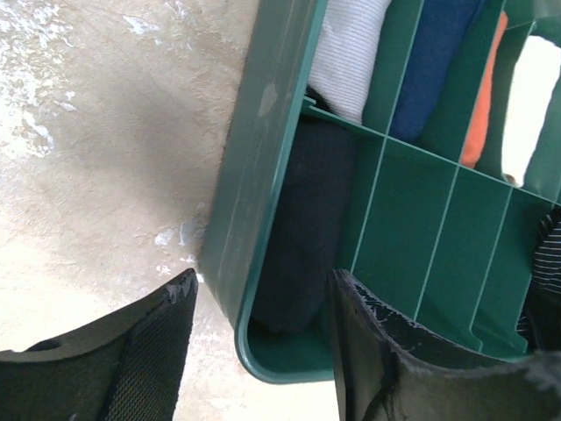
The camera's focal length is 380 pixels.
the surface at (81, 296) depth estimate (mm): 194
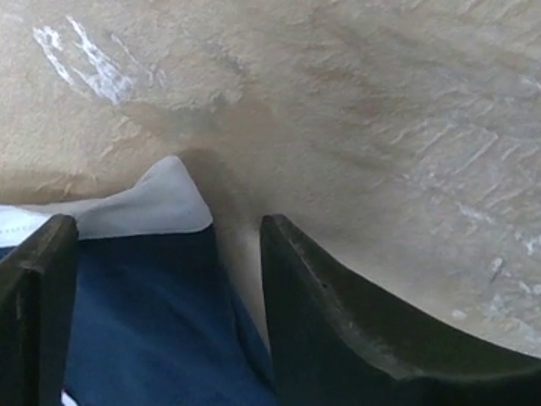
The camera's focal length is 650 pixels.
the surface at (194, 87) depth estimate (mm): 138
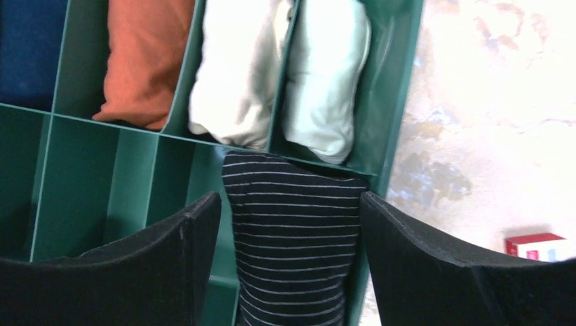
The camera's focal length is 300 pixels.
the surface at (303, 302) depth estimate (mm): 145
